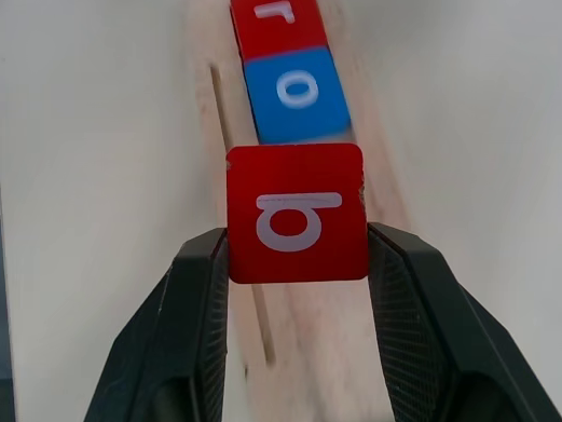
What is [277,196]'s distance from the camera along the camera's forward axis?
9.8cm

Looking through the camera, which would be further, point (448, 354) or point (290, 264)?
point (290, 264)

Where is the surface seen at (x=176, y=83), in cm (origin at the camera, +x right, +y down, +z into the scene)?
(-4.1, -5.0, 16.4)

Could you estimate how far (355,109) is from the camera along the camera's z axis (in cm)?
15.4

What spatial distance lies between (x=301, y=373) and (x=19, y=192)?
0.122 metres

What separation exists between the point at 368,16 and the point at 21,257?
0.527 feet

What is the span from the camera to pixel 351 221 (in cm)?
9.7

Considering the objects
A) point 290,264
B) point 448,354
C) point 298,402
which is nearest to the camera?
point 448,354

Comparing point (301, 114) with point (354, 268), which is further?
point (301, 114)

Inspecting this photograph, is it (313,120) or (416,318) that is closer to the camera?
(416,318)

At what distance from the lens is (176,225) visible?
15.0 centimetres

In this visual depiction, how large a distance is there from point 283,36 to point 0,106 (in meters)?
0.117

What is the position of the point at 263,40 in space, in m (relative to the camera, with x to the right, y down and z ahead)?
(-0.007, -0.065, 0.160)

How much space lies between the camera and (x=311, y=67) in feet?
0.509

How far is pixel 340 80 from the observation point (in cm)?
15.8

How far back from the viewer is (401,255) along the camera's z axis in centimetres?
7.7

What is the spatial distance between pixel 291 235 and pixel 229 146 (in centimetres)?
6.9

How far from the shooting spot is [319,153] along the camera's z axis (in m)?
0.101

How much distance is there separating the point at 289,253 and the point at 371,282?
0.020 m

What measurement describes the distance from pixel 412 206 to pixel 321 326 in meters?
0.051

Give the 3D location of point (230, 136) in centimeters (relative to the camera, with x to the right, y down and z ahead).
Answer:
(-1.9, -2.7, 15.6)

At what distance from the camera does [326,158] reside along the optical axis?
101 millimetres

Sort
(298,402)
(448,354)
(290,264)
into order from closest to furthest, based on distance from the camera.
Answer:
(448,354) → (290,264) → (298,402)
